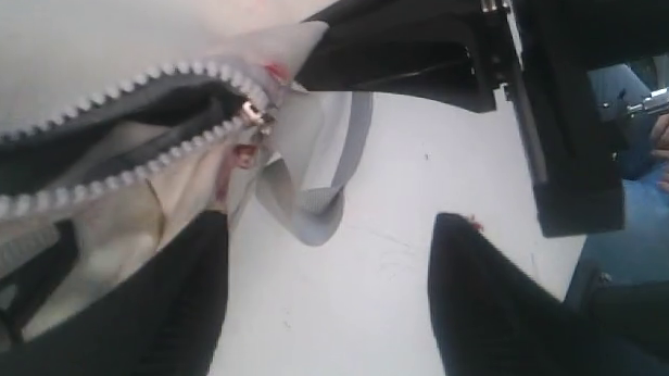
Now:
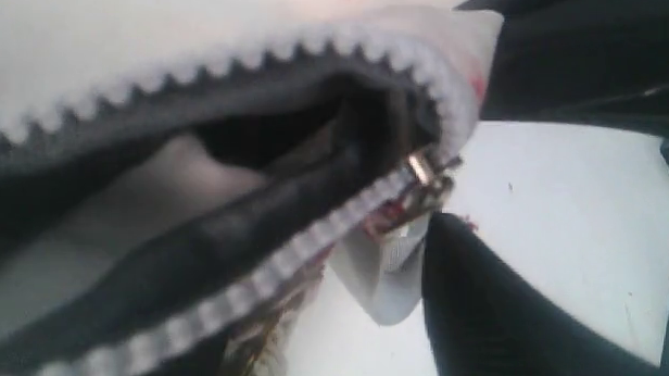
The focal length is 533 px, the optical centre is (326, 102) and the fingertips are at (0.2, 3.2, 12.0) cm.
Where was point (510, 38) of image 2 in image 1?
[334, 37]
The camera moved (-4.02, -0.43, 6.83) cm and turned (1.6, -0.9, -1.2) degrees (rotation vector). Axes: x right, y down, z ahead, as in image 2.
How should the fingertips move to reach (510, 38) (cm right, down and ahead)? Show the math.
In image 1: (334, 37)
Lens distortion: small
With the camera's turn undone = (334, 37) rotated by (-1.6, 0.9, 1.2) degrees = (344, 52)
Shift in x = 344 - 510 = -166 px
Pixels from centre = 344 - 326 = 18 px
Depth = (focal length * move right - pixels from centre * move ahead) / shift = (533 * (-4.02) - 18 * 6.83) / (-166) = (-2142.66 - 122.94) / (-166) = -2265.6 / (-166) = 13.6 cm
Right of the camera = (x - centre x) * depth / focal length = (510 - 326) * 13.6 / 533 = 4.7 cm
Down from the camera = (y - centre y) * depth / focal length = (38 - 102) * 13.6 / 533 = -1.6 cm
From the fingertips = (right, down, depth) - fingertips = (4.7, -1.6, 13.6) - (0.2, 3.2, 12.0) = (4.5, -4.8, 1.6) cm
If I closed now, would that point be between the fingertips? no
